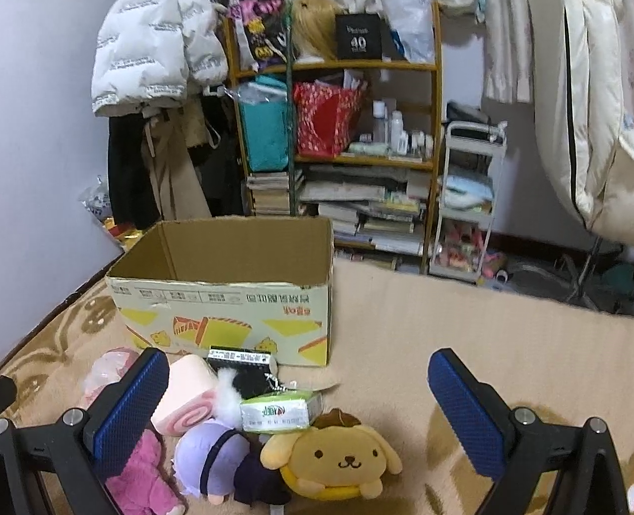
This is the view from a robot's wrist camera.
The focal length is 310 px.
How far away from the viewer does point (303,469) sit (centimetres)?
19.4

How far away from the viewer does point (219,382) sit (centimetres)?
26.5

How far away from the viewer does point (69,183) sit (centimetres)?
91.1

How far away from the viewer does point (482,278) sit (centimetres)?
108.1

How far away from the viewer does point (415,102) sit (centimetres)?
103.9

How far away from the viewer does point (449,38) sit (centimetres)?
87.1

